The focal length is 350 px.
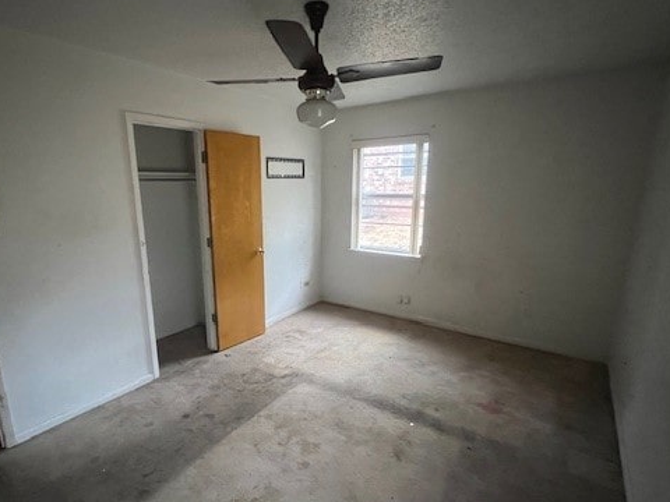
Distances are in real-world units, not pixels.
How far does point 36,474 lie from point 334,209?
12.0ft

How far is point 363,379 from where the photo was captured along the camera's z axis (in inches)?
113

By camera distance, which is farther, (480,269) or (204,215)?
(480,269)

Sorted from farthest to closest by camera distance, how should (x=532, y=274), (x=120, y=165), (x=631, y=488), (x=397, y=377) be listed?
(x=532, y=274)
(x=397, y=377)
(x=120, y=165)
(x=631, y=488)

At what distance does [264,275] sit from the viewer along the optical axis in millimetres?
3725

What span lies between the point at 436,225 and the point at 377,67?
82.3 inches

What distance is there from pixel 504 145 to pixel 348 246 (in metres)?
1.93

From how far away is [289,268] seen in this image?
416 cm

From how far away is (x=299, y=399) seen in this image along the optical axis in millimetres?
2563

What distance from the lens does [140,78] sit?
2.43m

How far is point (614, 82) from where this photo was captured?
3.02m

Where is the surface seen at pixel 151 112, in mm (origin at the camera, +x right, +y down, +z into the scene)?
(-1377, -1026, 2528)

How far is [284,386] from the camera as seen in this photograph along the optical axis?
2.72 metres

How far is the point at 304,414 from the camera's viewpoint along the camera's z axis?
2.39m

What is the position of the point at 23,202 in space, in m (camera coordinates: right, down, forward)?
(-1.86, -0.28, 1.91)

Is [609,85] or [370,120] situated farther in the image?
[370,120]

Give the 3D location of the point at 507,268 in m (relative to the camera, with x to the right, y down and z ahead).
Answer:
(1.64, 0.18, 3.62)

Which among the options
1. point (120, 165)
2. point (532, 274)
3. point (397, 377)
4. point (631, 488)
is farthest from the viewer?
point (532, 274)

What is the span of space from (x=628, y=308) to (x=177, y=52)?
3.60 m

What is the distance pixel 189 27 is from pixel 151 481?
2.50 m

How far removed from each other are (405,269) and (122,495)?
3300 millimetres

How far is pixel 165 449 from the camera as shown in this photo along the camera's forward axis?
199 cm

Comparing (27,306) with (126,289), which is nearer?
(27,306)
